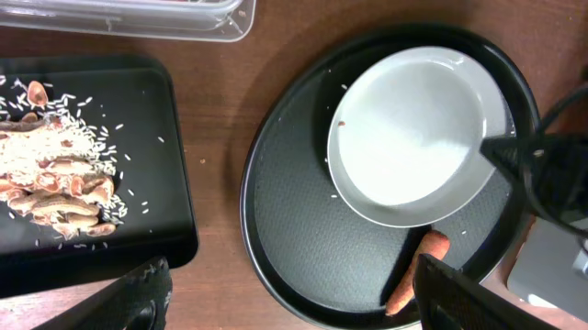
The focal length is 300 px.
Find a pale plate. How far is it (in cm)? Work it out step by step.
Position in the image: (421, 109)
Edges: (348, 204), (485, 68)
Span in the image = √((485 − 348)² + (204 − 68)²) = 193 px
Physical span ≈ 19.9 cm
Depth = focal length × physical span ÷ span in the image = 300 × 19.9 ÷ 193 = 30.9 cm
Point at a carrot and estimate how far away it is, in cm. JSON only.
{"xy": [434, 246], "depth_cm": 35.0}
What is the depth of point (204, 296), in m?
0.332
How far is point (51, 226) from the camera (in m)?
0.272
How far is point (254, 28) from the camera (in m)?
0.271
